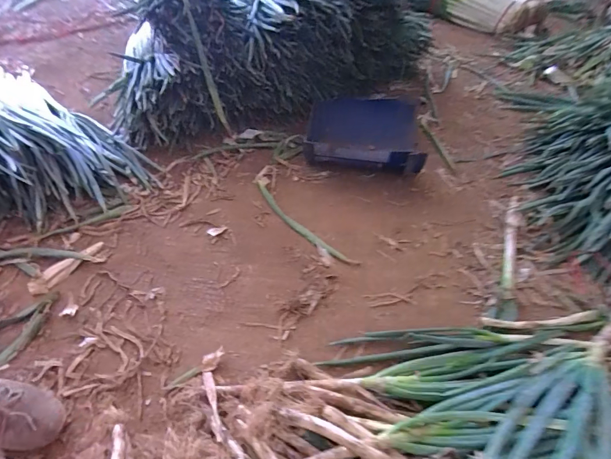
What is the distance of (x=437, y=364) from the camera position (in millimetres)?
830

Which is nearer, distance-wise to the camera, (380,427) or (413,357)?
(380,427)

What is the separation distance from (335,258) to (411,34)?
50.05 inches

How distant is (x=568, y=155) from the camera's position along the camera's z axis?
1.401 m

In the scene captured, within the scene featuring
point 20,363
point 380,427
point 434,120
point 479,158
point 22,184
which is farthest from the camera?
point 434,120

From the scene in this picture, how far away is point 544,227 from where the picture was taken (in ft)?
3.913

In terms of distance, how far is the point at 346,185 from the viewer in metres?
1.276

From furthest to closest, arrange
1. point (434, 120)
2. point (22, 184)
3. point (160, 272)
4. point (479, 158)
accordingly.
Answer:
point (434, 120) → point (479, 158) → point (22, 184) → point (160, 272)

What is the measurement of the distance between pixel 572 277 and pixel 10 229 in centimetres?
156.2

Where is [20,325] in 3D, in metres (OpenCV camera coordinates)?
(-0.628, 0.212, 0.845)

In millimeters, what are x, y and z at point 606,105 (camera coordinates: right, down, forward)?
(1105, -455, 1409)

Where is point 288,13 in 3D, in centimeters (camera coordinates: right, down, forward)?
(-5.9, -76.1, 135.2)

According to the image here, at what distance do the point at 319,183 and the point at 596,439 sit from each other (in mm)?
927

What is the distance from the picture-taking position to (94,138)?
1333mm

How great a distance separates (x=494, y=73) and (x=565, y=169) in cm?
99.8

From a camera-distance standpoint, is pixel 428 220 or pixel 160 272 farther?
pixel 428 220

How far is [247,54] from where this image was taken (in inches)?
57.64

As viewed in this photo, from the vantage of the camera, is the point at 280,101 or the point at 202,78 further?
the point at 280,101

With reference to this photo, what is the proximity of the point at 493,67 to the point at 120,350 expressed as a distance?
2315mm

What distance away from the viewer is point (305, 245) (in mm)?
1074

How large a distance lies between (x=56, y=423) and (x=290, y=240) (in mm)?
646

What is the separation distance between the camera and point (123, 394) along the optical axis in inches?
30.11

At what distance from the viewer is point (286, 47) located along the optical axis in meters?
1.421
